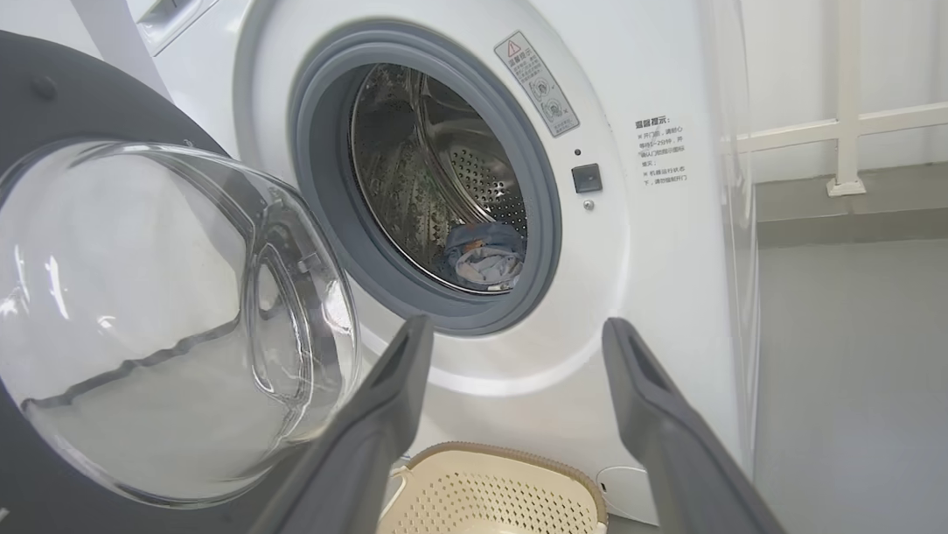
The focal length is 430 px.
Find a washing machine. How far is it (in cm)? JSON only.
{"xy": [468, 83], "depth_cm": 35.3}
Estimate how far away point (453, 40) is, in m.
0.34
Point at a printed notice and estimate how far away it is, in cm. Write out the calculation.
Pixel: (515, 51)
Opposite edges: (507, 39), (569, 130)
Size in the image = sqrt((569 - 507)^2 + (130 - 39)^2) = 110 px
True size: about 8.2 cm
Depth = focal length * true size / size in the image = 430 * 8.2 / 110 = 32.1 cm
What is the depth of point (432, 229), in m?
0.80
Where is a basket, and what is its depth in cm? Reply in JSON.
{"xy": [491, 512], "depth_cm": 62.4}
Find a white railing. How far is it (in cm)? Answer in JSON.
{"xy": [841, 125], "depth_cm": 96.7}
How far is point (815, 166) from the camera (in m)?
1.07
